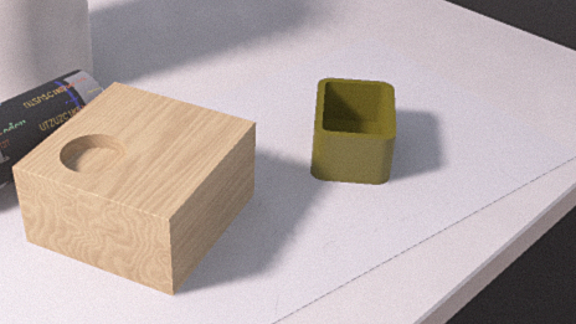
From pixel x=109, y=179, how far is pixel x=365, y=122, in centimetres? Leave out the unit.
23.8
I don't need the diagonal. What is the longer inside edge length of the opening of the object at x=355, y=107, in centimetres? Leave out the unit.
6.8
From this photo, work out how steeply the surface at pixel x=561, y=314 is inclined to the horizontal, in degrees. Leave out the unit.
90
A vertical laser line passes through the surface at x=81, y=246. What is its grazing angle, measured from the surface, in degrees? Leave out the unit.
0
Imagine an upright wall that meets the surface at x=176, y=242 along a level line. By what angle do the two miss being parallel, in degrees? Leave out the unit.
0
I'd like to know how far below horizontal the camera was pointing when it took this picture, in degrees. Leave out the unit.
36
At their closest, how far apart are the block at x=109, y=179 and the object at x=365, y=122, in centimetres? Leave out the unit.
4.8
